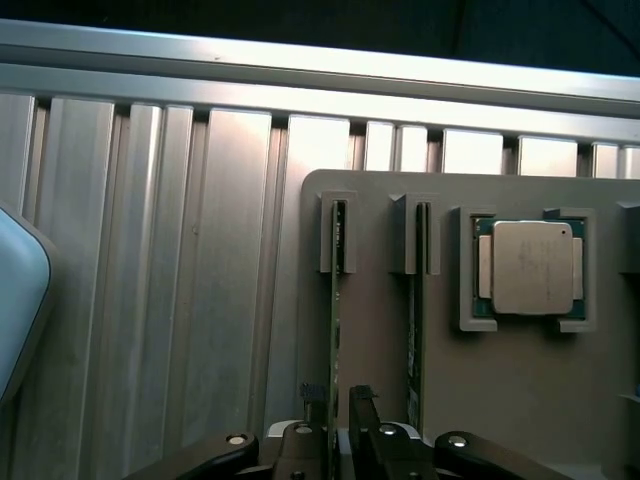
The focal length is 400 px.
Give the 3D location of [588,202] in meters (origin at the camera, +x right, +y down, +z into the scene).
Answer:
(0.135, -0.021, 0.196)

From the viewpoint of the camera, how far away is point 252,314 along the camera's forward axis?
194 millimetres

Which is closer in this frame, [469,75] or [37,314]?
[37,314]

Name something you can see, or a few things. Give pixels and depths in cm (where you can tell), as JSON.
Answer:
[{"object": "gray holder", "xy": [375, 331], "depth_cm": 18.9}, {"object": "processor", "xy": [530, 268], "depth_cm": 17.8}, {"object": "ram", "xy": [335, 320]}]

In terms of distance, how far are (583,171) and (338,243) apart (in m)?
0.141

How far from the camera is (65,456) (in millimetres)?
187

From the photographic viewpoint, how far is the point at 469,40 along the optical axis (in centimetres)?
108.2

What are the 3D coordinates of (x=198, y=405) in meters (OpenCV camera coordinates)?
(-0.059, 0.078, 0.190)

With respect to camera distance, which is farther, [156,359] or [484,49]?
[484,49]

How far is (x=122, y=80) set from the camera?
197 millimetres

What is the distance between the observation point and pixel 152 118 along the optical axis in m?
0.197

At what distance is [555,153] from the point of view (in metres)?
0.203

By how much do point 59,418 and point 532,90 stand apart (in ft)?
0.950

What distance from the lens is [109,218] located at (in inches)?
7.66

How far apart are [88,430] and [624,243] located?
0.279 meters

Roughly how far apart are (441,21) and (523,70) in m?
1.047

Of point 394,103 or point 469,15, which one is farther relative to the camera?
point 469,15

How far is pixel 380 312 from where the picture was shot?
189 millimetres
